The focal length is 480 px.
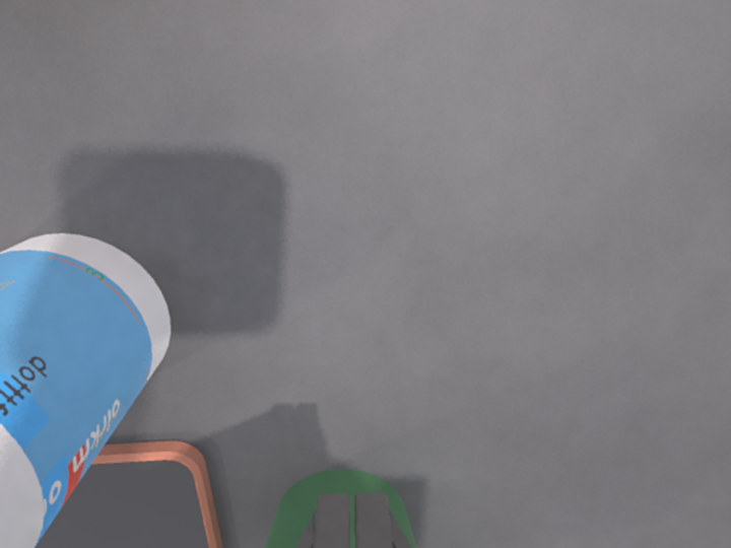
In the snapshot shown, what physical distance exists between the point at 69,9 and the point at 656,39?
145 millimetres

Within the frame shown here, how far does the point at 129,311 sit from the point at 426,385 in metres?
0.091

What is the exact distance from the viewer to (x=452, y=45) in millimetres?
120

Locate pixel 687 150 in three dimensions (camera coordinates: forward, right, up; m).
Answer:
(0.132, 0.089, 0.034)

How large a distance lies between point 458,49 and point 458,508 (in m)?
0.153

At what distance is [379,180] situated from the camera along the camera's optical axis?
0.431ft

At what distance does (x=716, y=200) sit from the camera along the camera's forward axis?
0.137m

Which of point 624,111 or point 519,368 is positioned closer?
point 624,111

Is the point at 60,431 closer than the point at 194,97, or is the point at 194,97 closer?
the point at 60,431

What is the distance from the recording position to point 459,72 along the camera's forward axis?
0.123 m

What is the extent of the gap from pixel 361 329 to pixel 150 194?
0.071 metres

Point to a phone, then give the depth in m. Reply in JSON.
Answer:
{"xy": [139, 501], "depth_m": 0.158}

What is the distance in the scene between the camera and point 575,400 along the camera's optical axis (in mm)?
160

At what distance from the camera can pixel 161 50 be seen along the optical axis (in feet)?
0.387

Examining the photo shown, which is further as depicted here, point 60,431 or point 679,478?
point 679,478

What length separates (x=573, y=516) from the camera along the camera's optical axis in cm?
17.9

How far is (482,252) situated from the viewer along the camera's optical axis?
140mm

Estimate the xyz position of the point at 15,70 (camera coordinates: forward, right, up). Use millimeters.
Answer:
(118, -86, 50)
